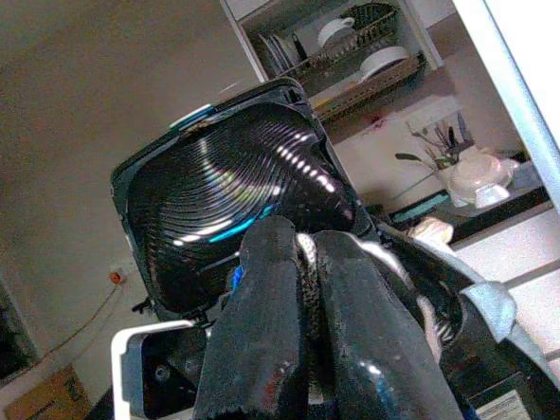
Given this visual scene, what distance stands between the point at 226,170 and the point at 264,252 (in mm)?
696

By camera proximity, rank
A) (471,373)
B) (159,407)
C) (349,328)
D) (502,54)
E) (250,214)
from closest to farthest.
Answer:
(349,328) < (159,407) < (502,54) < (471,373) < (250,214)

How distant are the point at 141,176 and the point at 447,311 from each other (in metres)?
0.64

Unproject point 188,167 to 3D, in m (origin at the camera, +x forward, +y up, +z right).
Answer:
(0.779, 0.087, -0.189)

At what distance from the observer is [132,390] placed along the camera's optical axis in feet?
0.60

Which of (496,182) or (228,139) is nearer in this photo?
(228,139)

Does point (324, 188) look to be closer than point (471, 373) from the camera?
No

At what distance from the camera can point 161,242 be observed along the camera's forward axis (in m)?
0.77

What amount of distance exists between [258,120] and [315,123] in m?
0.12

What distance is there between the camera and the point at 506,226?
992 mm

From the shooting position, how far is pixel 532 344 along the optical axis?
40.3 centimetres

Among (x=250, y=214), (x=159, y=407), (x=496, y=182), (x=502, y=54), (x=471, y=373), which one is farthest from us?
(x=496, y=182)

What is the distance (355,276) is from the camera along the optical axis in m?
0.07

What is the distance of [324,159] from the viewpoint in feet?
2.51

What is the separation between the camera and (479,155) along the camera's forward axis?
1.25 metres

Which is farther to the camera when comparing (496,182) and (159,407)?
(496,182)

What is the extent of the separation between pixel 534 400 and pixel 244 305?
1.438 ft

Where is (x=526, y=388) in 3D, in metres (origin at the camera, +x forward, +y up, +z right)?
(0.380, -0.174, 0.240)

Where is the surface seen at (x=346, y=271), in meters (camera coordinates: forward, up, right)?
(0.074, -0.012, 0.013)

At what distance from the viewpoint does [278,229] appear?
92 mm

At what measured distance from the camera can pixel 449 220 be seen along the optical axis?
1154 mm

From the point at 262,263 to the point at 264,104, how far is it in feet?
2.43

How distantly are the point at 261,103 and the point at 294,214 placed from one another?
235 millimetres
